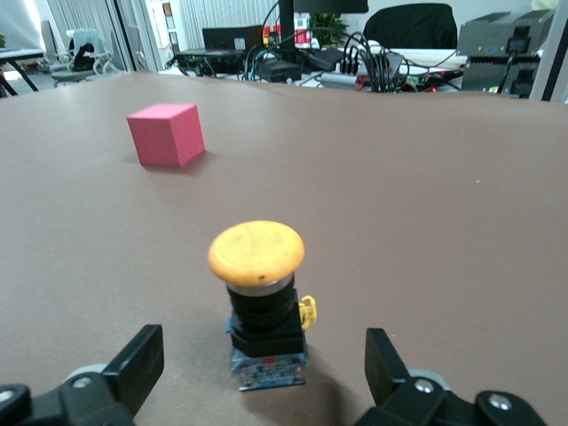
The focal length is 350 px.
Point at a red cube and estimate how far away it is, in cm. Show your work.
Location: (164, 129)
Edge pixels: (134, 142), (200, 128)
Span in the image = sqrt((200 - 134)^2 + (142 - 128)^2) = 67 px
True span ≈ 8.0 cm
Depth = focal length * true span / span in the image = 350 * 8.0 / 67 = 41.8 cm
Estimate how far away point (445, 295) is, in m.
0.207
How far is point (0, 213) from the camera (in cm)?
34.5
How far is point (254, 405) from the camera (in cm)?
15.9
